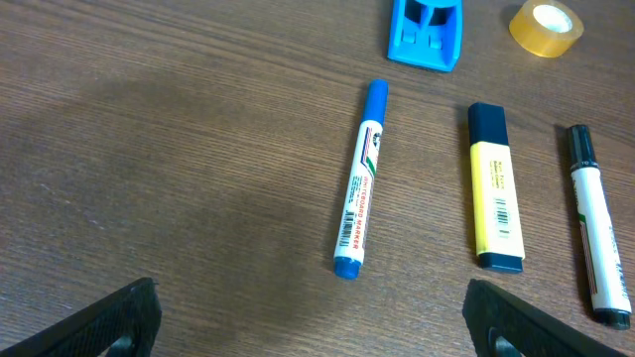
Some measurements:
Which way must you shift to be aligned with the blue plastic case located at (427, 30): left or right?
right
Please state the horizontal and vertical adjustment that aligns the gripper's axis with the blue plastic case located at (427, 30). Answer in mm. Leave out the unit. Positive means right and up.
[93, 72]
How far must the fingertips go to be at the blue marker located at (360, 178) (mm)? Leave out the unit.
105
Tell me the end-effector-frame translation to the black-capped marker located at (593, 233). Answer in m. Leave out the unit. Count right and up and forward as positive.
[0.171, -0.042, 0.094]
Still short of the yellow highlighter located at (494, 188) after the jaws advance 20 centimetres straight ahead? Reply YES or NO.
NO
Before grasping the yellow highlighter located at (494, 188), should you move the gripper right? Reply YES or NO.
YES
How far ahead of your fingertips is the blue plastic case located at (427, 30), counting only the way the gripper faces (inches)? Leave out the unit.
8.8
